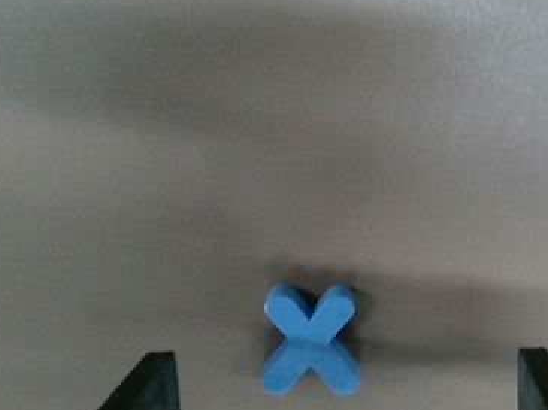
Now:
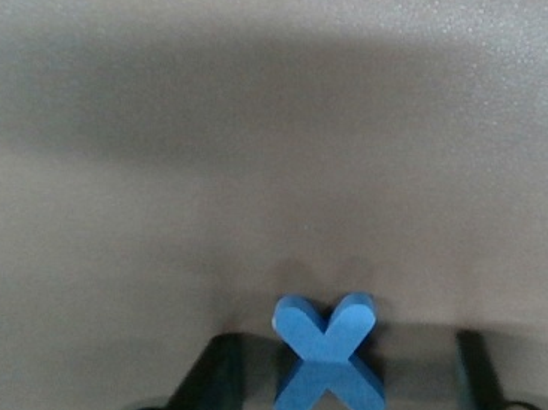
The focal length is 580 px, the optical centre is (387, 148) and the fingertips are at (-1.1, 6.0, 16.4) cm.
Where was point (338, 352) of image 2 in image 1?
[320, 336]
